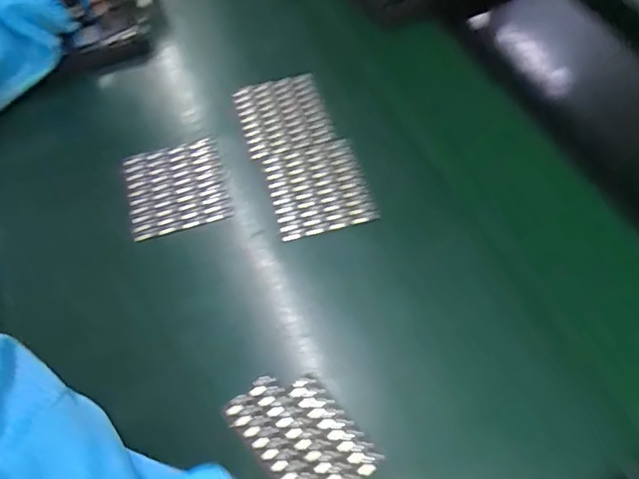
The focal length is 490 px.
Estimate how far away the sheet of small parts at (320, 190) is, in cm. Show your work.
Edge pixels: (271, 200), (364, 177)
Physical size ≈ 8.7 cm
Size in the image = √((364 − 271)² + (200 − 177)²) = 96 px
Distance from the camera = focal length × physical size ÷ size in the image = 490 × 8.7 ÷ 96 = 44.4 cm
